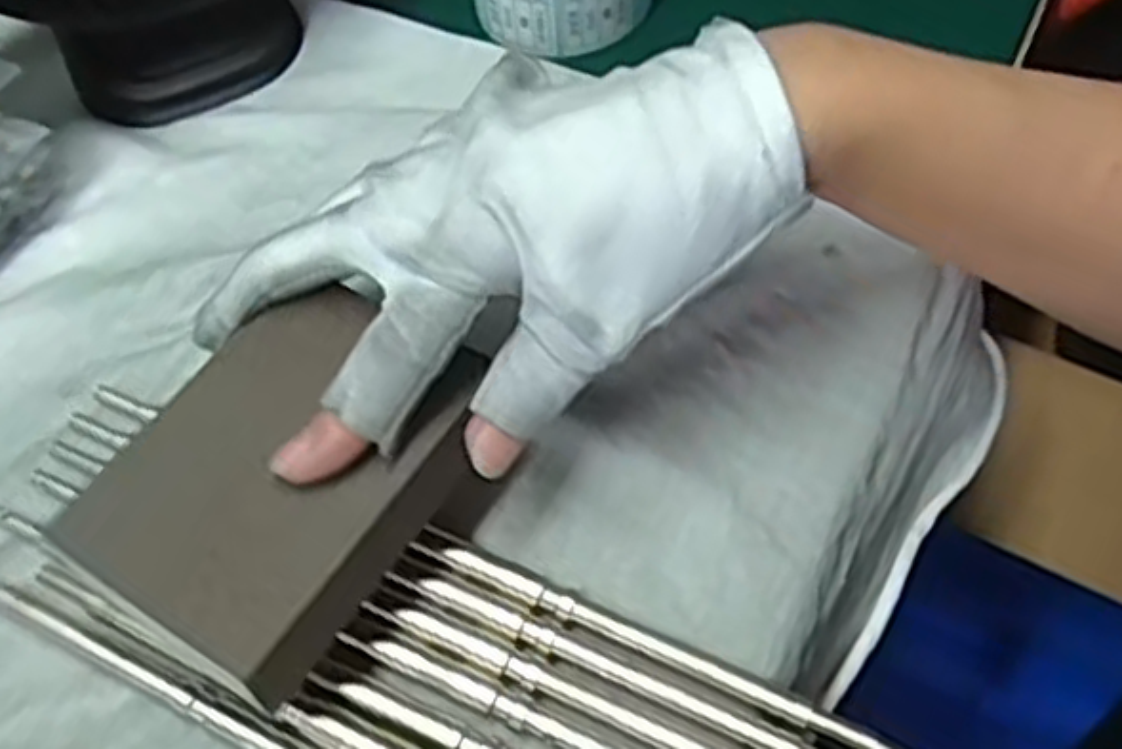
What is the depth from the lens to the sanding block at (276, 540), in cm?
29.9
